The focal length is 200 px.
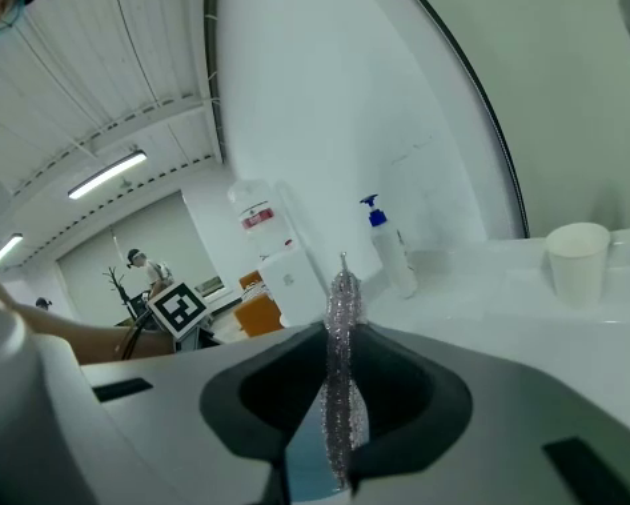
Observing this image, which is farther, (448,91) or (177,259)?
(177,259)

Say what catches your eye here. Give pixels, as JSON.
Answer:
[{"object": "scrubber", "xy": [342, 377]}]

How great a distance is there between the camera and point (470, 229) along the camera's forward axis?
0.926 ft

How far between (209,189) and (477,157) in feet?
13.98

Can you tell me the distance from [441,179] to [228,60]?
165.1cm

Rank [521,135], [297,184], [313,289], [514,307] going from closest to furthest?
[514,307] → [521,135] → [297,184] → [313,289]

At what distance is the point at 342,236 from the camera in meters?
0.74

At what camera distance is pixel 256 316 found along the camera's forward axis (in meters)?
1.73

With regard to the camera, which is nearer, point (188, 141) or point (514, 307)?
point (514, 307)

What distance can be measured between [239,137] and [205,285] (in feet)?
10.10

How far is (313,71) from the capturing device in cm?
40.8

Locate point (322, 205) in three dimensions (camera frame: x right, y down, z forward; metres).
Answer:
(0.029, -0.181, 0.769)

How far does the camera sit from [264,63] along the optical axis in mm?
606

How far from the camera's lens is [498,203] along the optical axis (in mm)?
266

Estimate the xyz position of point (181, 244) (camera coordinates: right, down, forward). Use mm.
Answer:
(-2579, -95, 3618)

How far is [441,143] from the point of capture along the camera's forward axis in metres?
0.25

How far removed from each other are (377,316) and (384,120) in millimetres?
378

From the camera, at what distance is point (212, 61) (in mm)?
1373
